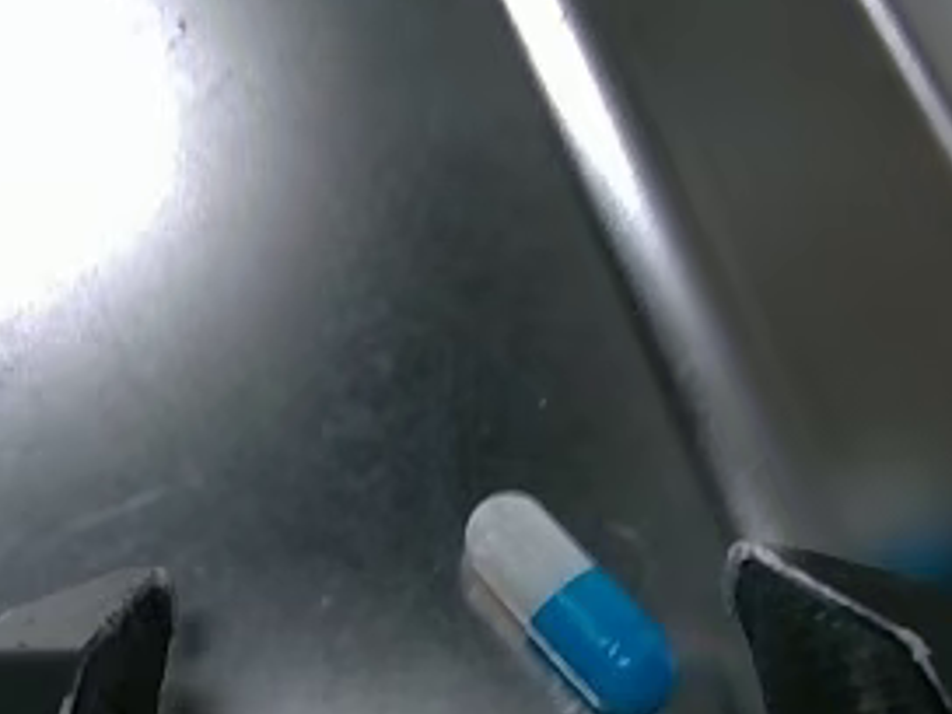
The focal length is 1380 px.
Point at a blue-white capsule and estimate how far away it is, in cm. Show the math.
Location: (582, 617)
Opposite edges: (481, 510), (660, 706)
Size in the image = sqrt((660 - 481)^2 + (706 - 510)^2) = 265 px
Actual size ≈ 2.1 cm
Depth = focal length * actual size / size in the image = 1380 * 2.1 / 265 = 10.9 cm
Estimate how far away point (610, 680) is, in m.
0.102
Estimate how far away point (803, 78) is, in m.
0.107
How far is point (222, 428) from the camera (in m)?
0.116
